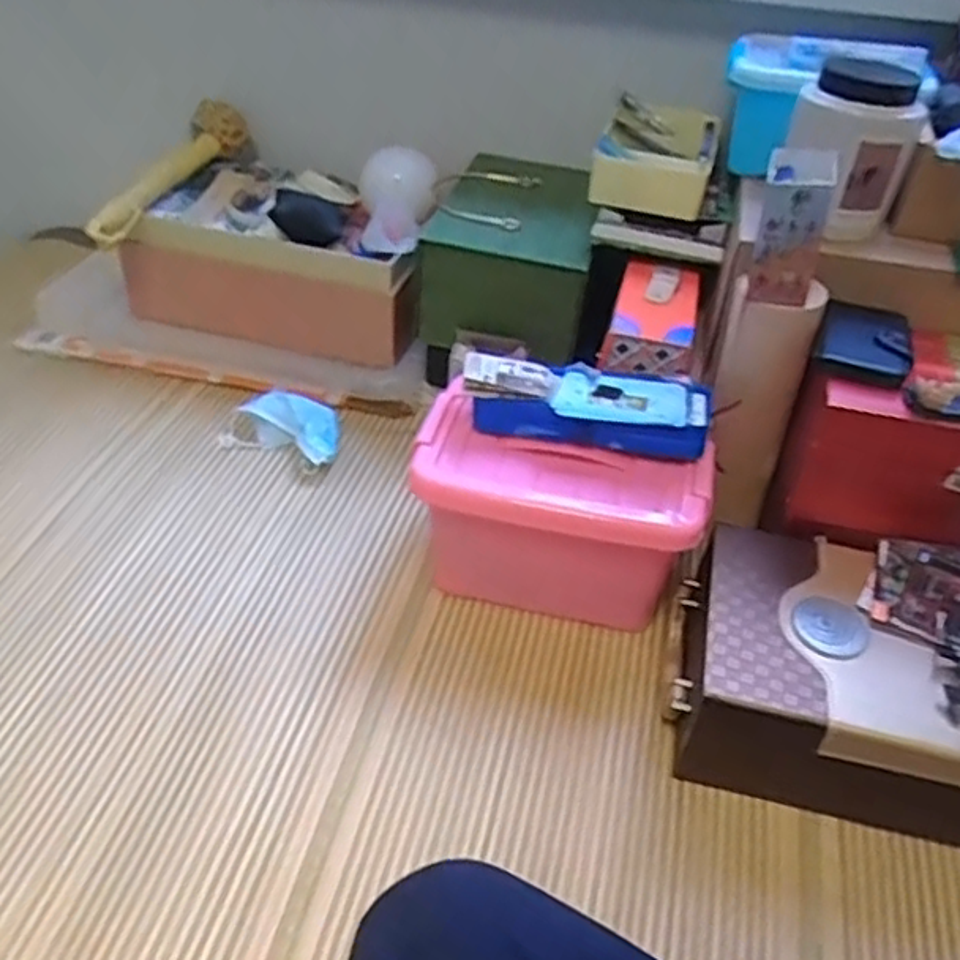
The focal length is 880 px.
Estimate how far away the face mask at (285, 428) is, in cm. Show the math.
Edge pixels: (234, 411), (340, 439)
True span ≈ 12.3 cm
Span in the image = √((340 - 234)² + (439 - 411)²) = 110 px
Distance from the camera = focal length × true span / span in the image = 880 × 12.3 / 110 = 98.4 cm
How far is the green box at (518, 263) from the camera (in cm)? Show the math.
Edge pixels: (532, 162), (534, 357)
True span ≈ 23.3 cm
Span in the image = √((534 - 532)² + (357 - 162)²) = 195 px
Distance from the camera = focal length × true span / span in the image = 880 × 23.3 / 195 = 105.1 cm
